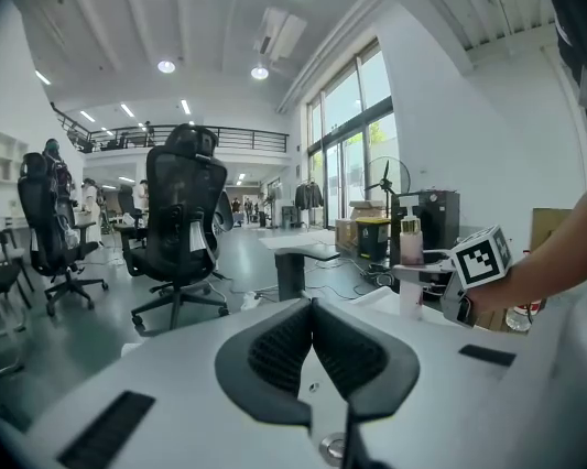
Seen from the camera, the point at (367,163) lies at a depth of 3.45 metres.
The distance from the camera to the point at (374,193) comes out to 3.39 metres.
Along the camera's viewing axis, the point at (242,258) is 2.62 metres out.
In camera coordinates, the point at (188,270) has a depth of 0.85 metres.
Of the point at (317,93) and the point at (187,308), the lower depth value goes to the point at (187,308).
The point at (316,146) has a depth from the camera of 5.30 metres.
